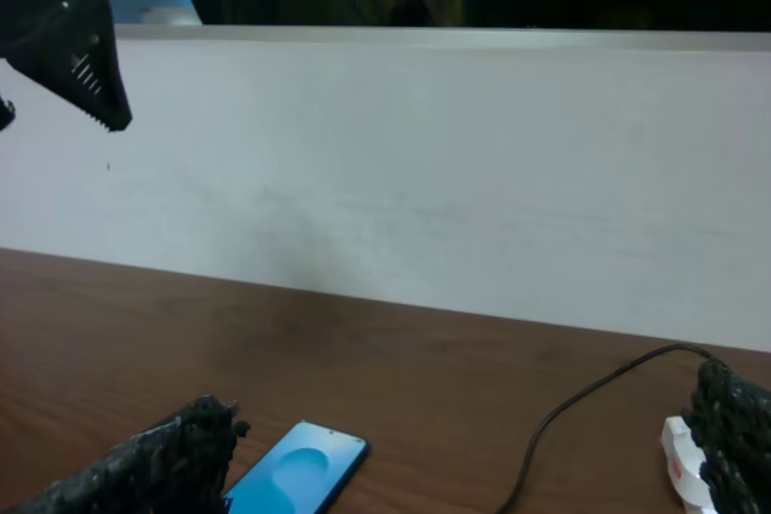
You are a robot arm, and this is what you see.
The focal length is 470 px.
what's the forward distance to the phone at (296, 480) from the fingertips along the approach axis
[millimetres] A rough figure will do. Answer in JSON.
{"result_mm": 176}
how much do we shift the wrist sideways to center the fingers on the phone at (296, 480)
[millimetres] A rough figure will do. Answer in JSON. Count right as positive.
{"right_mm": -113}
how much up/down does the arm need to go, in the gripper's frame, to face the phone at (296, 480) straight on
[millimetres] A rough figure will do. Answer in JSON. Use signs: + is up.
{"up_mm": -232}
